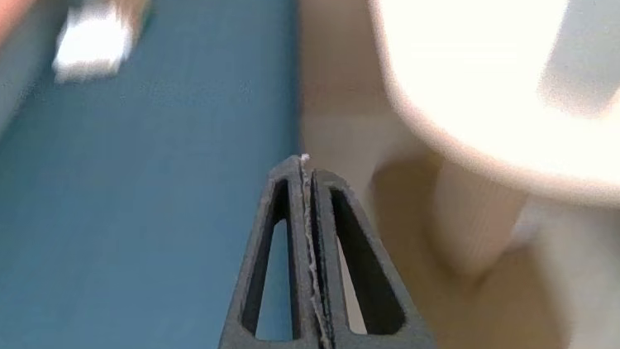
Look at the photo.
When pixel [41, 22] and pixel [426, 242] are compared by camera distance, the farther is pixel [426, 242].
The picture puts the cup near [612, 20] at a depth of 43.9 centimeters.
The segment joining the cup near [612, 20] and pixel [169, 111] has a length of 65.2 centimeters.
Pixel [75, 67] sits 99.7 centimeters from the camera.
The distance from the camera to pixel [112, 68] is 98.7 centimeters.
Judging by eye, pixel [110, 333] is 59.0 centimeters from the camera.
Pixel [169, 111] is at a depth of 89.3 centimeters.
